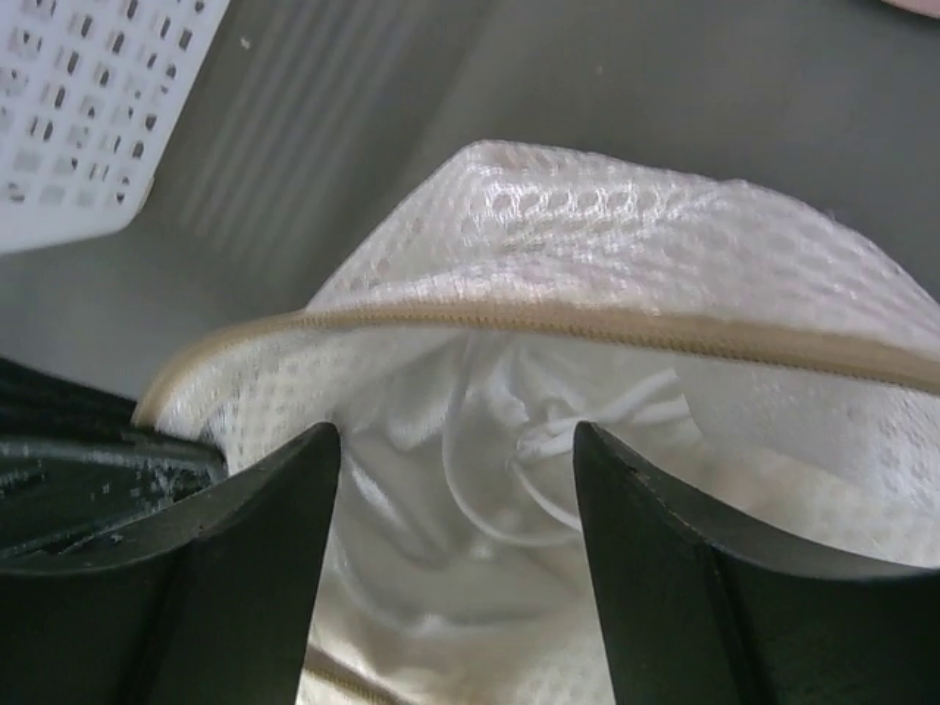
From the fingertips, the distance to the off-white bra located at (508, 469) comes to 3.3 cm.
